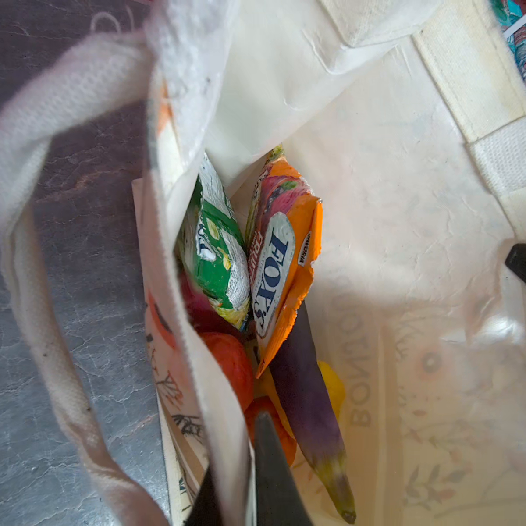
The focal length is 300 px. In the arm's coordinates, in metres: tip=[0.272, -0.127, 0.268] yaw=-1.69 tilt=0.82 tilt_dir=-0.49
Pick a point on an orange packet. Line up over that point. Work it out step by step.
Orange packet: at (285, 214)
Going straight down, the gripper lands at: (158, 378)
Offset right in the picture ≈ 0.037 m
Offset up in the picture ≈ 0.092 m
Picture right, in the arm's axes = (cos(yaw), sin(yaw)) = (cos(-1.69), sin(-1.69)) = (-0.119, -0.993)
Picture up, in the arm's axes = (-sin(yaw), cos(yaw)) = (0.993, -0.119)
Move = offset right × picture right + offset up × picture up = 0.037 × (-0.119, -0.993) + 0.092 × (0.993, -0.119) = (0.087, -0.048) m
Target = tip + move = (0.272, -0.127) + (0.087, -0.048) = (0.359, -0.175) m
Length of the move = √(0.087² + (-0.048)²) = 0.099 m
Lined up to begin with (within 0.02 m)? 0.099 ≥ 0.02, so no
